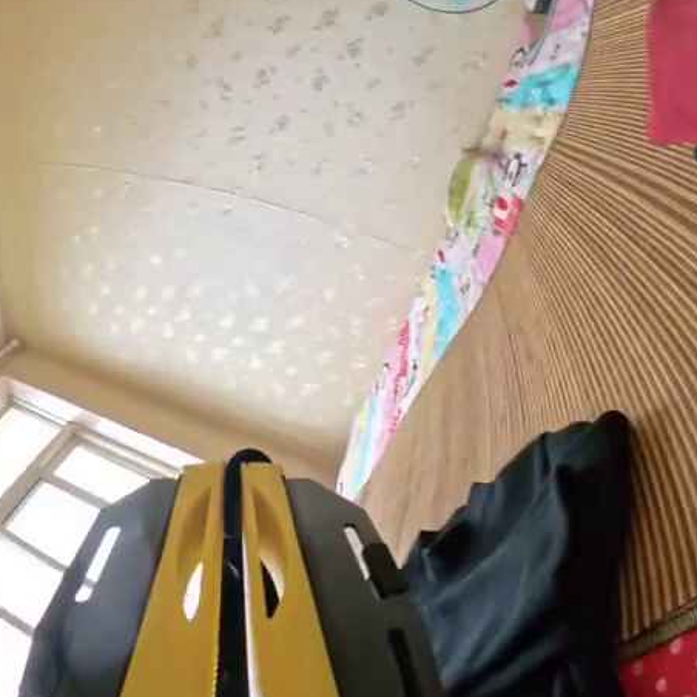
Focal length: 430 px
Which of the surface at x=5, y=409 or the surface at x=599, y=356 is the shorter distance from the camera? The surface at x=599, y=356
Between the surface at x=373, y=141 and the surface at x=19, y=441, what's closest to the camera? The surface at x=373, y=141
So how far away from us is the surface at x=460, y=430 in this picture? 2.9 ft
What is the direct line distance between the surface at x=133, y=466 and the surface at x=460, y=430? 8.1 ft
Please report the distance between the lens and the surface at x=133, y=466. 8.5 ft
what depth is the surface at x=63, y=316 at 8.6 ft
